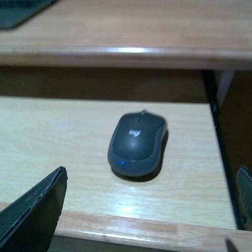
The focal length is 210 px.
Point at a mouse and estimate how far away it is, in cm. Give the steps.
Location: (138, 144)
Edge pixels: (112, 135), (162, 152)
Span in the image = √((162 - 112)² + (152 - 135)²) = 53 px
Physical span ≈ 5.9 cm
Depth = focal length · physical span / span in the image = 210 · 5.9 / 53 = 23.4 cm
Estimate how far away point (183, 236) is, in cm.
16.3
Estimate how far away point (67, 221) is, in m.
0.175
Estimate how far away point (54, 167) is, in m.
0.244
